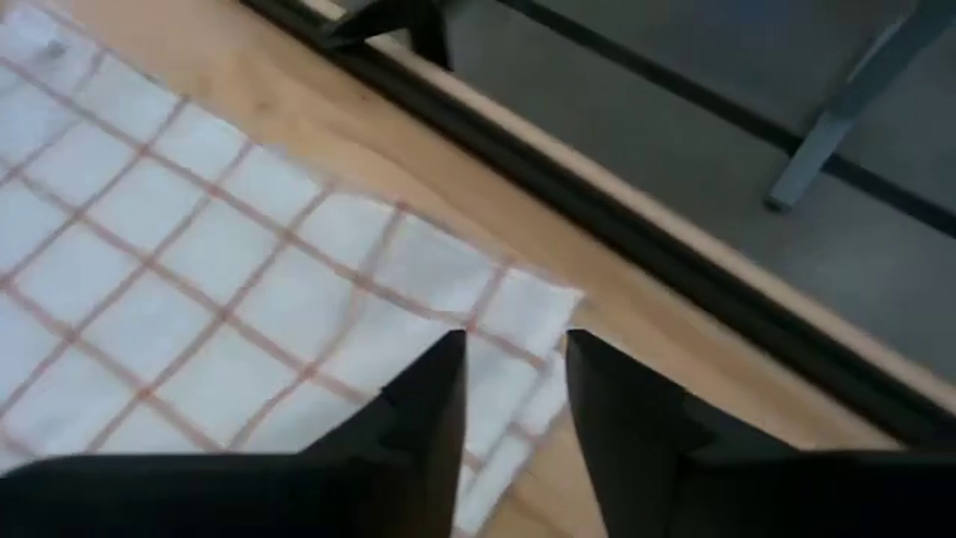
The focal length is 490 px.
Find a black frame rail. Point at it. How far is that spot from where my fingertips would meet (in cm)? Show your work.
Where the fingertips would meet: at (522, 354), depth ~ 10.9 cm
Black frame rail: at (882, 398), depth ~ 24.3 cm
Forward = object depth - fingertip depth = 24.3 - 10.9 = 13.4 cm
Right of the fingertips ~ 19.4 cm
Down from the fingertips ~ 4.5 cm
Straight-line distance = sqrt(forward**2 + right**2 + down**2) = sqrt(13.4**2 + 19.4**2 + 4.5**2) = 24.0 cm
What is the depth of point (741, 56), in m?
1.530
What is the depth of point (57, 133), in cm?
33.3
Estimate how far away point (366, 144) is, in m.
0.322
